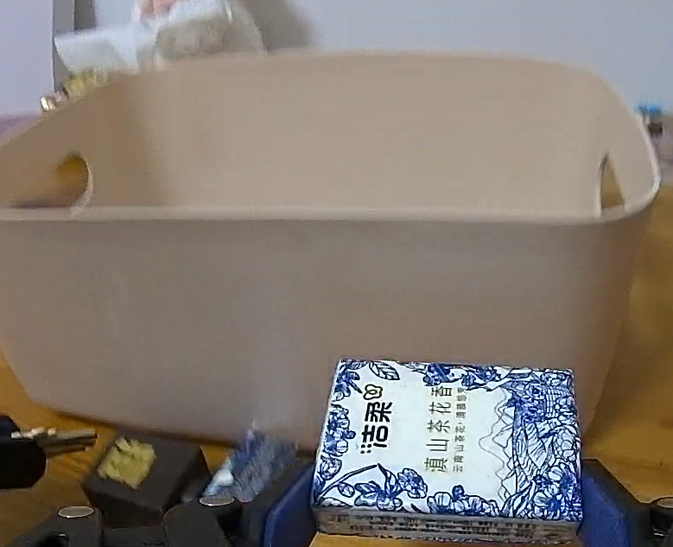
- please estimate depth for point (198, 121)
A rough figure will do. Say it as you would aloud.
- Forty centimetres
- How far into the scene is point (261, 60), counting from the camera? A rough figure will do. Say it as you would aloud.
- Thirty-seven centimetres
- Looking at this photo, is point (0, 192) or point (448, 390) farther from where the picture was taken?
- Point (0, 192)
- What is the distance between the camera and point (625, 421)? A rough figure will do. Say it as you would aloud.
- Twenty-six centimetres
- how far away is point (399, 366) from the camera in this shot
A rough figure will do. Say it as you would aloud.
- Fifteen centimetres
- Checking: how far is point (149, 190) from my camera right now? A rough figure will do. Say it as you would aloud.
- Forty-two centimetres
- Calculate the distance from point (0, 192) to point (625, 421). A rough figure will do. Say it as you would aloud.
- Thirty-two centimetres
